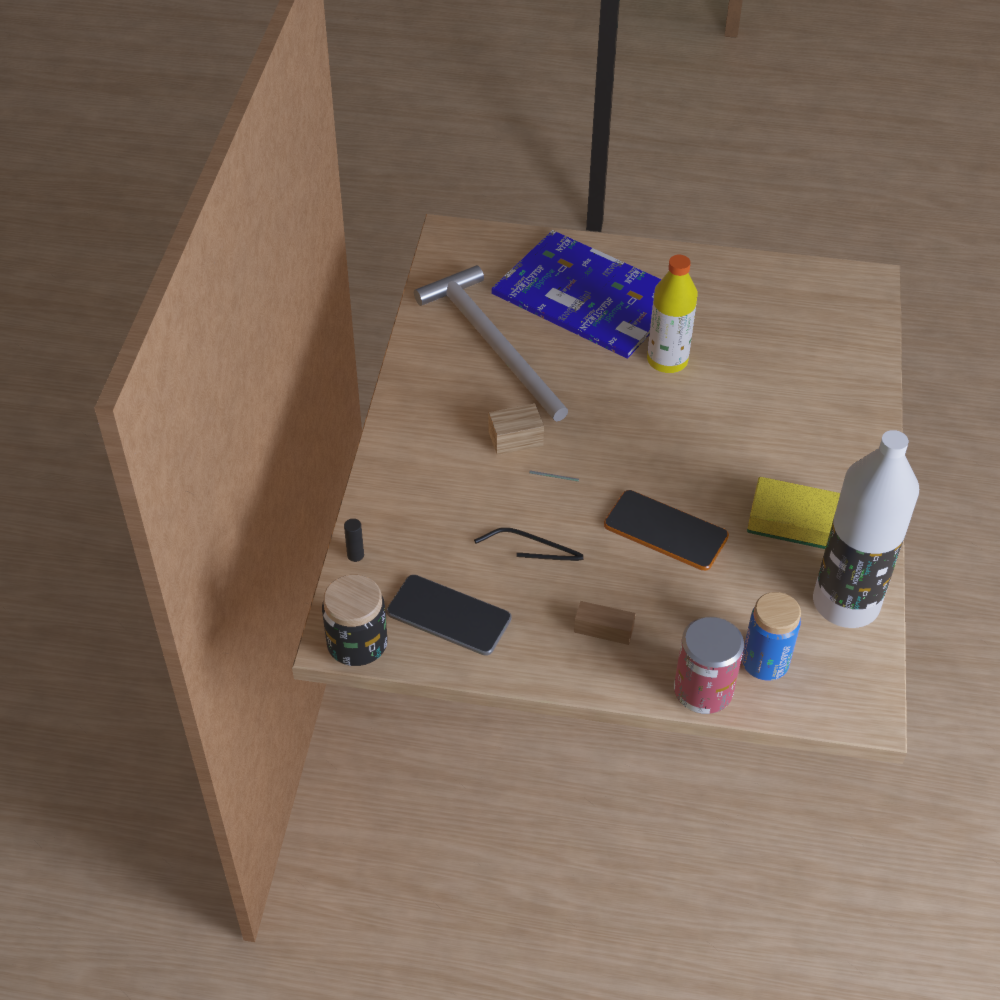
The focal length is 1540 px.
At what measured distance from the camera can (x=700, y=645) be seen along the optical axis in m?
1.83

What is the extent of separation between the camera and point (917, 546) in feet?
10.35

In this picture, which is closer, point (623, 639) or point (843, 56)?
point (623, 639)

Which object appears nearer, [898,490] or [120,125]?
[898,490]

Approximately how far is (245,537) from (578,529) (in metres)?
0.48

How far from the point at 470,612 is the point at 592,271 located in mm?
680

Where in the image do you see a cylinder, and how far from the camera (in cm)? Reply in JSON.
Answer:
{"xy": [354, 540], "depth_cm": 201.5}

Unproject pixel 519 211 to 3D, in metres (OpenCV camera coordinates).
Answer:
(0.048, -0.717, 3.834)

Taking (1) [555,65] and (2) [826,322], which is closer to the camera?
(2) [826,322]

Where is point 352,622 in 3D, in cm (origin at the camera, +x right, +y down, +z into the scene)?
(-17.9, 14.9, 187.0)

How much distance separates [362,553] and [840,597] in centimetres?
62.3

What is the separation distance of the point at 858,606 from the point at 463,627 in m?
0.50

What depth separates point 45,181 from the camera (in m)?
3.90

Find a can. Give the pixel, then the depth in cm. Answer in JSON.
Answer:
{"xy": [708, 664], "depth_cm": 181.9}

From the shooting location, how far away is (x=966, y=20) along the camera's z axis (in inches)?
173.03

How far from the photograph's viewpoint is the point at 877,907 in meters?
2.64

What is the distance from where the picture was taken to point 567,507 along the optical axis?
2.11 m

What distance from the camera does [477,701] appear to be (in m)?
1.94

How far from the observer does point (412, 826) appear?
2736 mm
